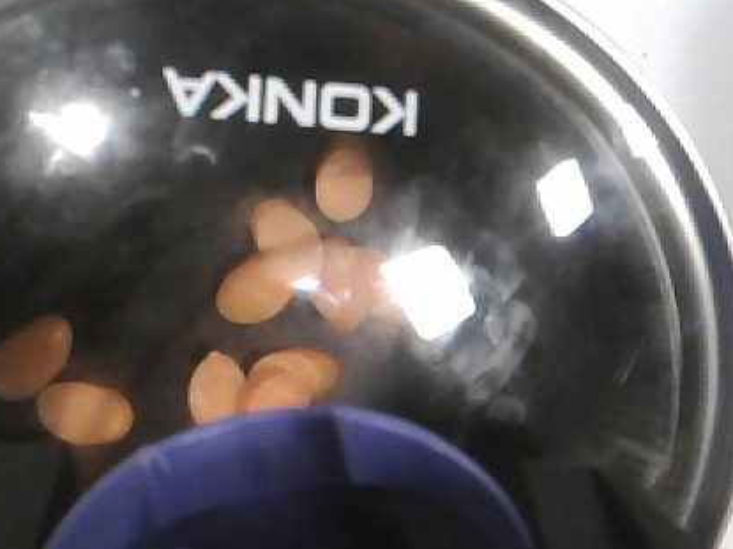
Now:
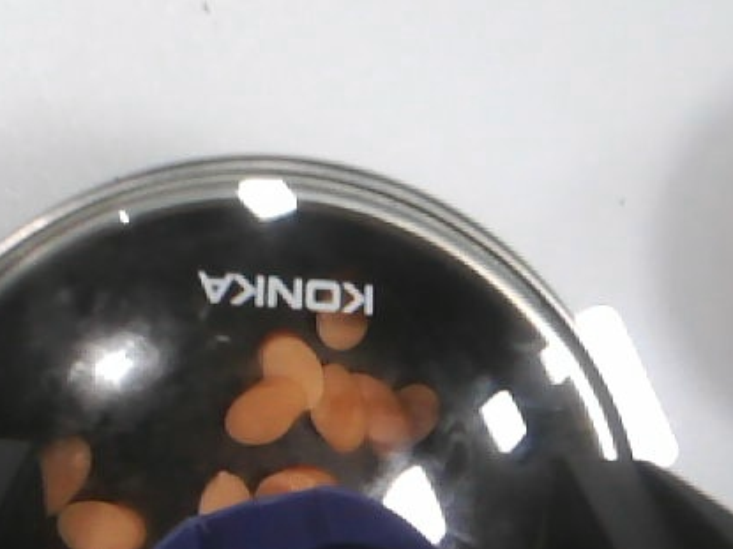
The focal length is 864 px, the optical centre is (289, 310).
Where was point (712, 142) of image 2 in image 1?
out of view
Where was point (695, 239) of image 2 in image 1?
[726, 100]
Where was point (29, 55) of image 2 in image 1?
out of view
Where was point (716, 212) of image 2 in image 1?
out of view
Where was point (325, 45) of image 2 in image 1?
out of view
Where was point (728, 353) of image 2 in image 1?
out of view
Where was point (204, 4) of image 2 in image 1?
out of view
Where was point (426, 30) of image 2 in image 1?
out of view
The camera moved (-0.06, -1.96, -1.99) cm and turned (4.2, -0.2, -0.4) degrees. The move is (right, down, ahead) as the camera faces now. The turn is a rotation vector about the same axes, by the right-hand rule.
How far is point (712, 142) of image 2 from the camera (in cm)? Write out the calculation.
Match in image 1: out of view, so can't triangulate
Estimated depth: about 28.5 cm
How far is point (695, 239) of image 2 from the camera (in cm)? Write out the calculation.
Match in image 1: (726, 100)
Lens distortion: small
With the camera's turn undone = (726, 100) rotated by (-4.2, 0.2, 0.4) degrees = (725, 169)
Parallax in y = 169 - 239 = -70 px
Pixels from centre = 169 - 310 = -141 px
Depth = (focal length * move down - pixels from centre * move ahead) / parallax = (864 * (-1.96) - (-141) * (-1.99)) / (-70) = (-1693.44 - 280.59) / (-70) = -1974.03 / (-70) = 28.2 cm
